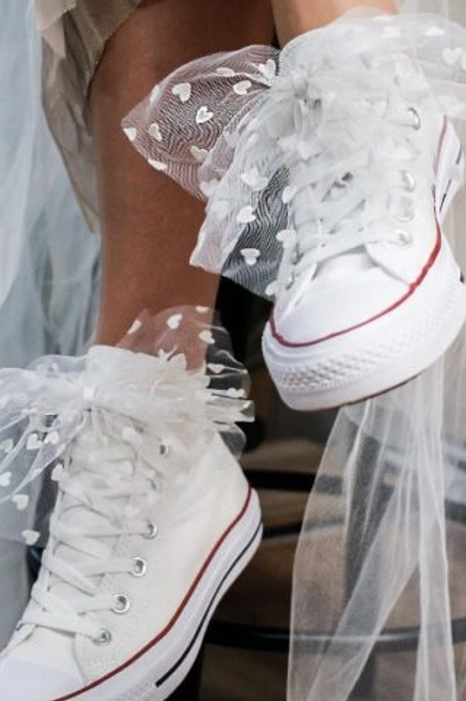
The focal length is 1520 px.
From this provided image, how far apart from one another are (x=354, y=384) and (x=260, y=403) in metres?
0.92

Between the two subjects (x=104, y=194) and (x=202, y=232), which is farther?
(x=104, y=194)

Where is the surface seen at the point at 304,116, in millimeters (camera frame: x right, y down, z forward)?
(34, -111, 718)

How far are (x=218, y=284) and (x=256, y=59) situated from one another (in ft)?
0.56

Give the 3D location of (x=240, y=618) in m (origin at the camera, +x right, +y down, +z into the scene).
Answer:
(0.01, 0.24, 1.37)

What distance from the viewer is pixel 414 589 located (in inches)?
33.8

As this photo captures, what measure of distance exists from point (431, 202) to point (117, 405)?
221 mm

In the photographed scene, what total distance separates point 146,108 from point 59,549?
0.24 metres

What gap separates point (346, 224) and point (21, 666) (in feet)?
0.96

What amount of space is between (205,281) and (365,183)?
0.70ft

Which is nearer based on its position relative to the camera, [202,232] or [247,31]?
[202,232]

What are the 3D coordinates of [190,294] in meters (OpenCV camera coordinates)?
(-0.02, -0.03, 0.88)

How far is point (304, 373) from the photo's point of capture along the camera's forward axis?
648 millimetres

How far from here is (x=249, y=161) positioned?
0.74m

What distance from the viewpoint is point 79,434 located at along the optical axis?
833mm

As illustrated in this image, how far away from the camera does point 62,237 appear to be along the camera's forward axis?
119 cm

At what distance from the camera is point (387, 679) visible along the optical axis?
2.73 feet

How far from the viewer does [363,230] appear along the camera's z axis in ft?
2.21

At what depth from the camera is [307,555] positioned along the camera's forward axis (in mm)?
814

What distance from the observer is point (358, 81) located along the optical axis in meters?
0.70
